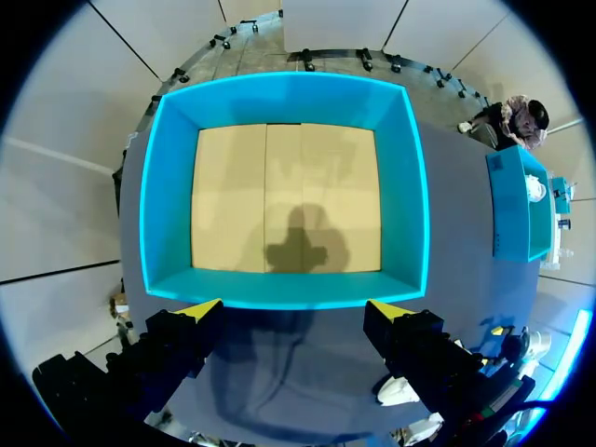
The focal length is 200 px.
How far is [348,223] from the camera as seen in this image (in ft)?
1.117

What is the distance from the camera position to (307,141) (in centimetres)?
33.9

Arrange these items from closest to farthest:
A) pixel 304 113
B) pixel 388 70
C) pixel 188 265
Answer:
pixel 304 113
pixel 188 265
pixel 388 70

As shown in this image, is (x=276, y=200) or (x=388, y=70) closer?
(x=276, y=200)

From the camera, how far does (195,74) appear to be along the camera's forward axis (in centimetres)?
114.6

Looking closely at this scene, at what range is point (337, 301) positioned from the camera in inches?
8.13

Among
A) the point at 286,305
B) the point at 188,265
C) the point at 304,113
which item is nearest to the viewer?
the point at 286,305

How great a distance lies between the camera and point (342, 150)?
339 millimetres

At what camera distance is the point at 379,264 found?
34.0 centimetres

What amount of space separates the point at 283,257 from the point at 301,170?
156 mm

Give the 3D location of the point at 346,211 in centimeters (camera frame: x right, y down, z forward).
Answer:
(9.0, -2.9, 34.0)

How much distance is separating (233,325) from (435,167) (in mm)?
548

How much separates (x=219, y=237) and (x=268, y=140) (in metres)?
0.202

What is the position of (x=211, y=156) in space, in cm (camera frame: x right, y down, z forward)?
(-16.2, -13.7, 33.7)

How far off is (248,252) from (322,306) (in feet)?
0.596

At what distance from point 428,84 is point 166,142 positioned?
82.55 inches

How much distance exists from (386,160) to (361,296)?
0.766 ft

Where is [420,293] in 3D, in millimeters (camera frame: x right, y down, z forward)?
(158, 83, 204)

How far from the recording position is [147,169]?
0.671 feet

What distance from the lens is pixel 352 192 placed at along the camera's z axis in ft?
1.117

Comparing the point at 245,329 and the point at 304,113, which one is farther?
the point at 245,329

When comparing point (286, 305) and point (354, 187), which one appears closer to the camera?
point (286, 305)

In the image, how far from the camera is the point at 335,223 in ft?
1.117
